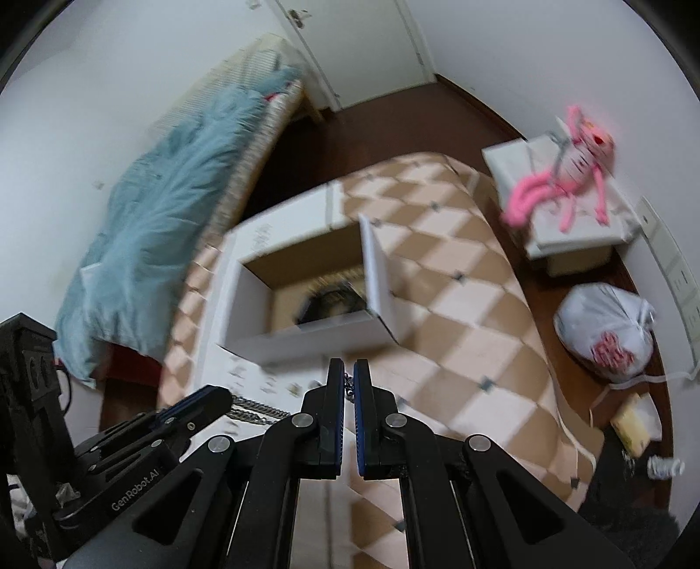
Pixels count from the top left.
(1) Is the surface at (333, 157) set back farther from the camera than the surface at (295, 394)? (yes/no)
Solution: yes
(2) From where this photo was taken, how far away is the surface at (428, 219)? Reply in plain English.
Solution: Depth: 33.4 centimetres.
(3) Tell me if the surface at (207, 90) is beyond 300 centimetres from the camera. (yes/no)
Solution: no
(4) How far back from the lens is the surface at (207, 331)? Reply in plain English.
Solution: 40.4 centimetres, roughly.
